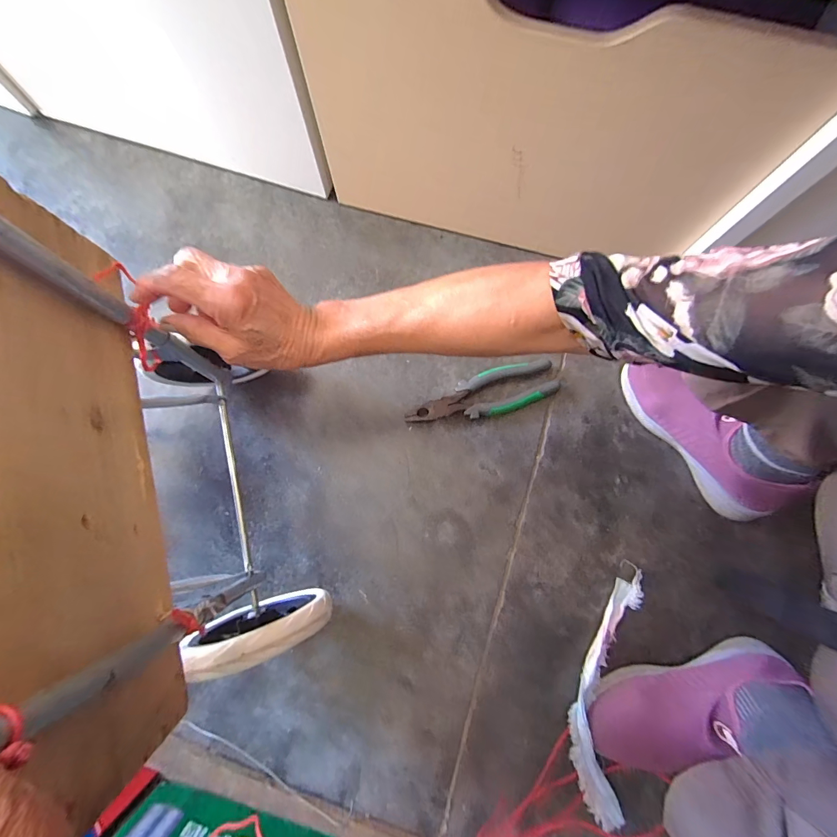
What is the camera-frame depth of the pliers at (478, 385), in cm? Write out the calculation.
Edge pixels: (405, 417), (551, 368)
True size across the view ≈ 20.5 cm
Apparent size = √((551 − 405)² + (417 − 368)²) = 154 px
Focal length ≈ 370 px
Distance = focal length × true size ÷ apparent size = 370 × 20.5 ÷ 154 = 49.3 cm
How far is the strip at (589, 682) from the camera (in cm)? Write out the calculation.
Edge pixels: (620, 577), (600, 827)
True size across the view ≈ 28.8 cm
Apparent size = √((620 − 600)² + (827 − 577)²) = 251 px
Distance = focal length × true size ÷ apparent size = 370 × 28.8 ÷ 251 = 42.5 cm
